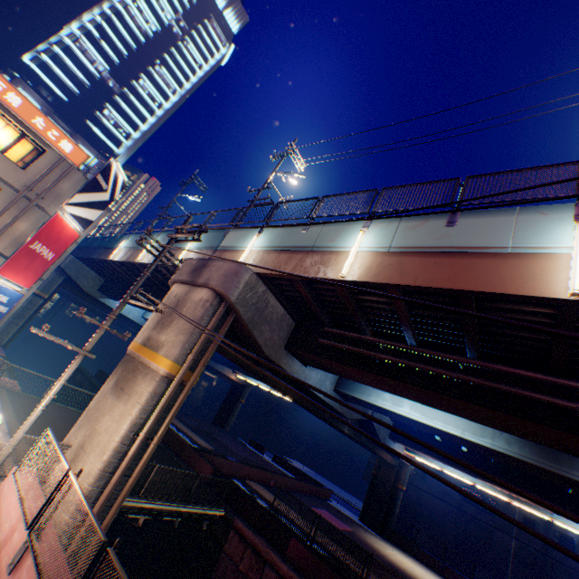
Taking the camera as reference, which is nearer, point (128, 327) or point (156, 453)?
point (156, 453)

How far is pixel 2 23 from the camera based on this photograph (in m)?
32.6

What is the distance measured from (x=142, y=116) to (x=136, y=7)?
48.5 ft

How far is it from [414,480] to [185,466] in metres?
33.8

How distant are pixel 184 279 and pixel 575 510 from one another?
25096 mm

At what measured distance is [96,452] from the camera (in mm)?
8711

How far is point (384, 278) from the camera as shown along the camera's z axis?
7918 mm

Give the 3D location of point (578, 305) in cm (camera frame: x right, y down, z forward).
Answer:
(548, 30, 548)

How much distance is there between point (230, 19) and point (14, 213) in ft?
200

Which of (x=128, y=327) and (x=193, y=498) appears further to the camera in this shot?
(x=128, y=327)

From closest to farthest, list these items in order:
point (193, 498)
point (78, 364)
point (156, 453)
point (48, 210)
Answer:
1. point (78, 364)
2. point (193, 498)
3. point (48, 210)
4. point (156, 453)

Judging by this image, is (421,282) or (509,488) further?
(421,282)

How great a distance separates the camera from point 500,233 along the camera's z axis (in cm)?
690

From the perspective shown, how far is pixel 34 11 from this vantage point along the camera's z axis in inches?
1356

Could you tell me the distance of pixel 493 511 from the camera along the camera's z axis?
1902 mm

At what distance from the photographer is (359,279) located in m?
8.35

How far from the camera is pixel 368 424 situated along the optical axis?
21672 millimetres

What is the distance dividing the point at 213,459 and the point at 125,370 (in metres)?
12.8

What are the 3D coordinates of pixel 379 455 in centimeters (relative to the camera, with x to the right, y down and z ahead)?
(828, 1527, 2662)

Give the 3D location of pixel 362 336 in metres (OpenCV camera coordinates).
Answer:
(2.70, 1.76, 10.75)

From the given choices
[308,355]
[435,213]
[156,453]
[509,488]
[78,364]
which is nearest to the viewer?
[509,488]

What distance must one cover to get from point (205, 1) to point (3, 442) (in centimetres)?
6825

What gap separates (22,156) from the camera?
1514 centimetres
